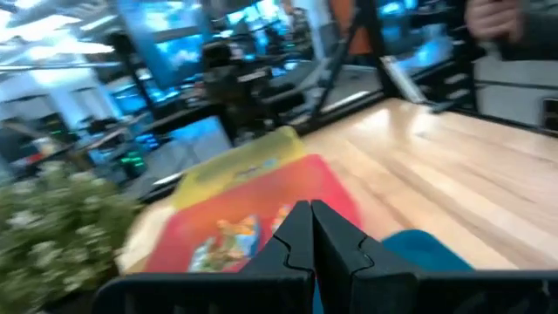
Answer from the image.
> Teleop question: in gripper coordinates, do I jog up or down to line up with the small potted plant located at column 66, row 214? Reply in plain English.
Go down.
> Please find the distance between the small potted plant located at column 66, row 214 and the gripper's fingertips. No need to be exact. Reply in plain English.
Something like 310 mm.
